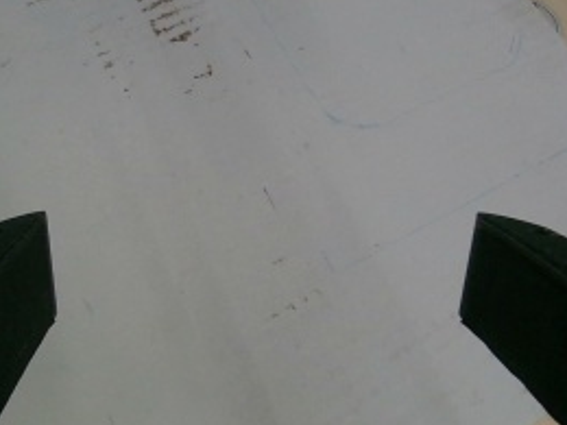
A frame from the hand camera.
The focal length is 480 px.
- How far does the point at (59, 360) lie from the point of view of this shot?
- I'd estimate 24.0 cm.
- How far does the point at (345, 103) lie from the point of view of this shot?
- I'd estimate 32.9 cm.
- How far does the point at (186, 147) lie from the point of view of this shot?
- I'd estimate 29.5 cm.
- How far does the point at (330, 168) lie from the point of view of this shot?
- I'd estimate 31.1 cm.
